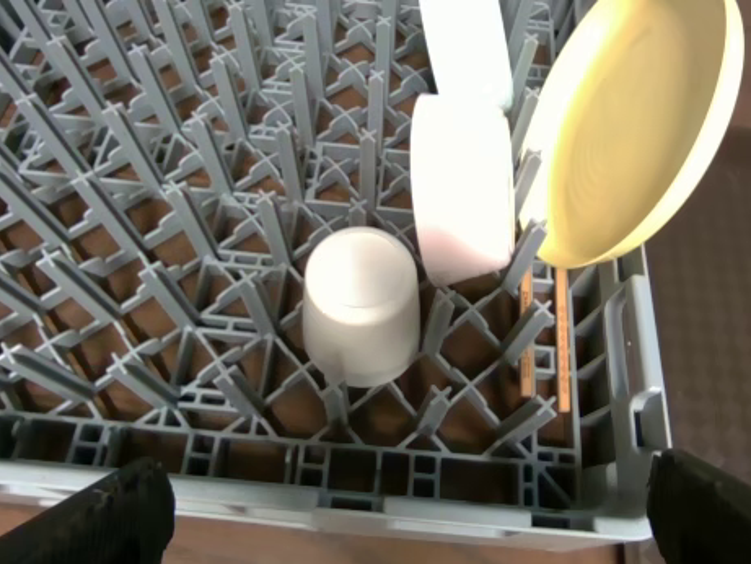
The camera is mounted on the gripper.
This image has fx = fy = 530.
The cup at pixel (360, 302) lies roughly 6.8 inches from the fingertips.
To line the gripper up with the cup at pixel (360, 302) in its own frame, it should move 0.8 inches left and 1.9 inches down.
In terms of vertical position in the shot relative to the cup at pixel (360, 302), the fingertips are further down.
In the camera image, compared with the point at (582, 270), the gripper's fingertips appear lower.
